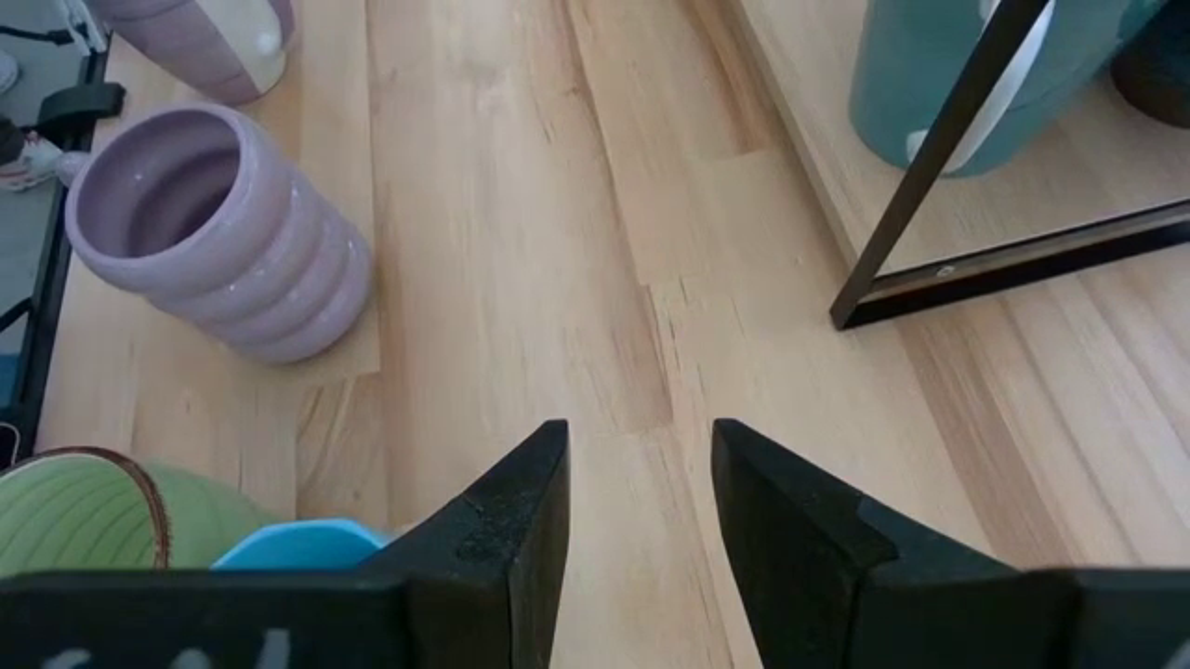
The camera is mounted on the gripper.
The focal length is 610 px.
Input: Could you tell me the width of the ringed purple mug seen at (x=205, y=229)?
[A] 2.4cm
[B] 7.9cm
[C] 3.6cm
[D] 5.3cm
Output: B
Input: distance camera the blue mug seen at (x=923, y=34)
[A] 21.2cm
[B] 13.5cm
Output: A
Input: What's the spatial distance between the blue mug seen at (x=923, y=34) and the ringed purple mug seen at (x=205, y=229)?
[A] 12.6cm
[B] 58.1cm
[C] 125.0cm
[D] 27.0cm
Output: D
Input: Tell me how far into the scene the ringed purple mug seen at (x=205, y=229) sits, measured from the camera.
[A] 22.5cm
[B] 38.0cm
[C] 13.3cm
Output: A
